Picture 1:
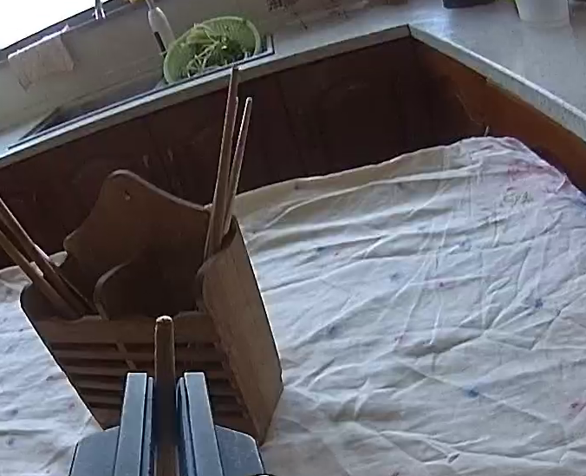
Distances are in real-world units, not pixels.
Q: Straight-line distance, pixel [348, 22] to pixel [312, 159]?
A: It's about 0.42 meters.
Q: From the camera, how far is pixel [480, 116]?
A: 0.93 meters from the camera.
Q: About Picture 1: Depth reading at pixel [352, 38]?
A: Somewhere near 1.23 meters.
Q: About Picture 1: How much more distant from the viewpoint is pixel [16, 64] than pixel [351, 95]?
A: Pixel [16, 64] sits 0.40 meters further back.
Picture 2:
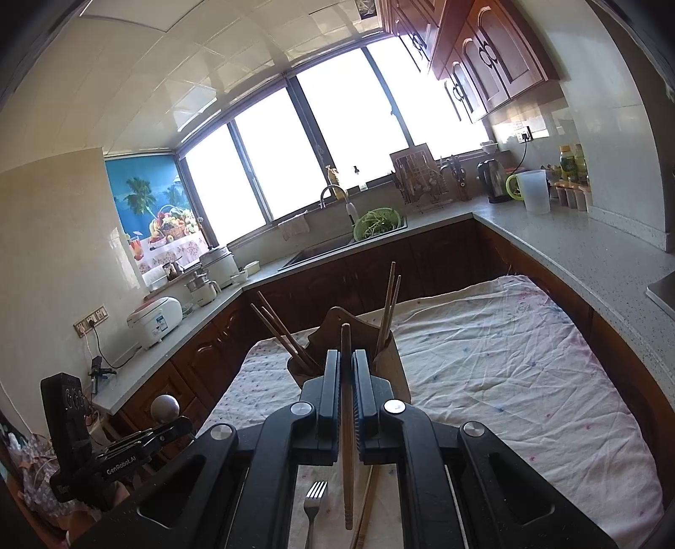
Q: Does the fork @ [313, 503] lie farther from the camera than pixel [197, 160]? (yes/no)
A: No.
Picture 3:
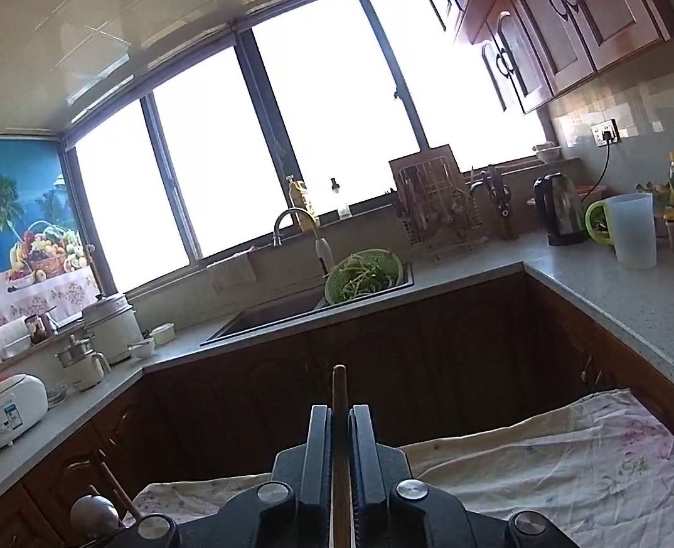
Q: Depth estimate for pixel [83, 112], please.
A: Its depth is about 1.93 meters.
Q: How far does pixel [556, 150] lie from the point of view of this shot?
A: Its depth is about 1.52 meters.
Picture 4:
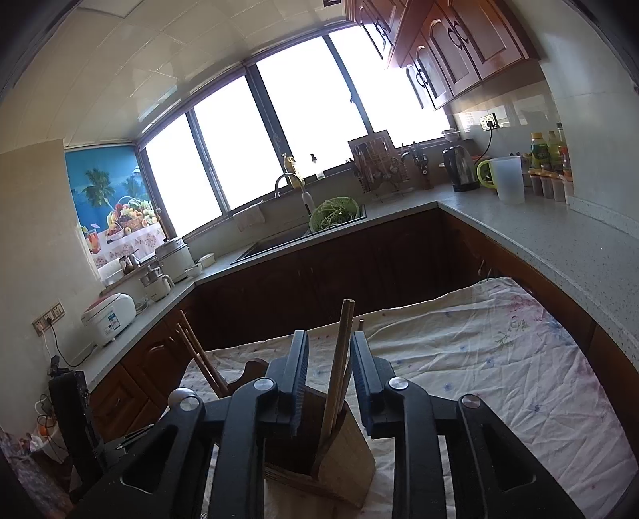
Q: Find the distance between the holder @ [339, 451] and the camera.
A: I'd say 0.15 meters.
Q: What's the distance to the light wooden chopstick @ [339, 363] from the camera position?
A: Maybe 0.15 meters.
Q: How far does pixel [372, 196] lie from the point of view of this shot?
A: I'd say 1.46 meters.
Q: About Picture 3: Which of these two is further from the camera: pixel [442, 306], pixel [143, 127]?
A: Pixel [143, 127] is deeper.
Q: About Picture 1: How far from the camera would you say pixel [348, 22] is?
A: It's 1.42 meters away.
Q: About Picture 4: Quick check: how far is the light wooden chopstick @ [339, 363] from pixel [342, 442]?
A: Best guess: 0.07 meters.
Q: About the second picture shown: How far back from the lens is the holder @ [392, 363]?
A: I'd estimate 0.32 meters.
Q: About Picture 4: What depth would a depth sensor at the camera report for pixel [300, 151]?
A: 1.67 meters or so.
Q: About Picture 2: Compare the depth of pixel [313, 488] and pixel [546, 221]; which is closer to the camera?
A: Should be pixel [313, 488].
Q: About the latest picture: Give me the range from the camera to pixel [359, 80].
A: The camera is 1.40 meters from pixel [359, 80].
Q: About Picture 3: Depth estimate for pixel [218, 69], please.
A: It's about 1.85 meters away.
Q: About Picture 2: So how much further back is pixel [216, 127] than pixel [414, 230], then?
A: Pixel [216, 127] sits 0.60 meters further back.
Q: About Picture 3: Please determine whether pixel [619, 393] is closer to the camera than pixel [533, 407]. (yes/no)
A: Yes.
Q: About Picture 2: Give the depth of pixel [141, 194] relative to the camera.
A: Roughly 1.56 meters from the viewpoint.
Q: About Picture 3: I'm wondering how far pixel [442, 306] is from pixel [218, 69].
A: The distance is about 1.71 meters.
